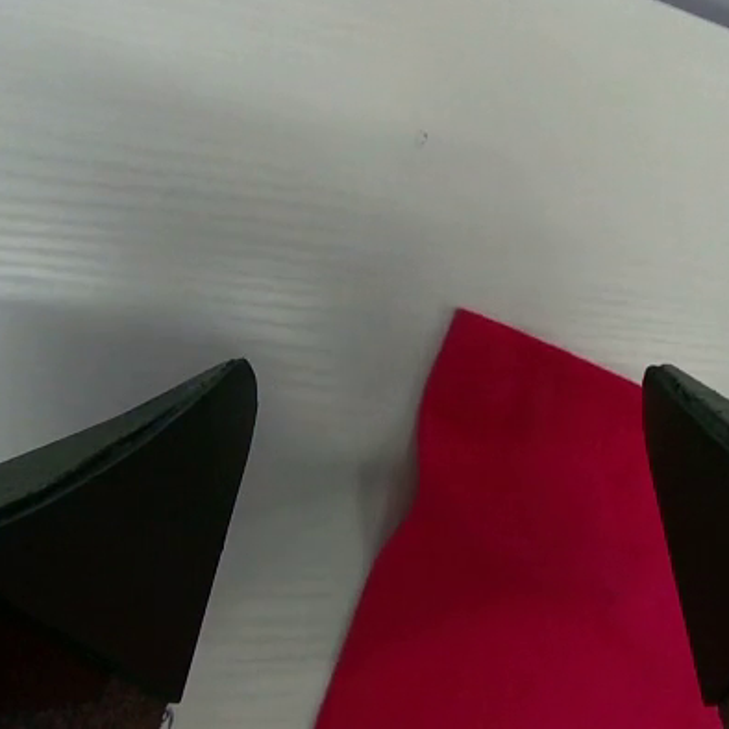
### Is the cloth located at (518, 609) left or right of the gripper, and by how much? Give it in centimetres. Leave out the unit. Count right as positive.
1.7

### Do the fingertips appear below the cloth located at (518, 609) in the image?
no

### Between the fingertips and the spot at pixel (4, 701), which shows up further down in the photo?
the spot at pixel (4, 701)

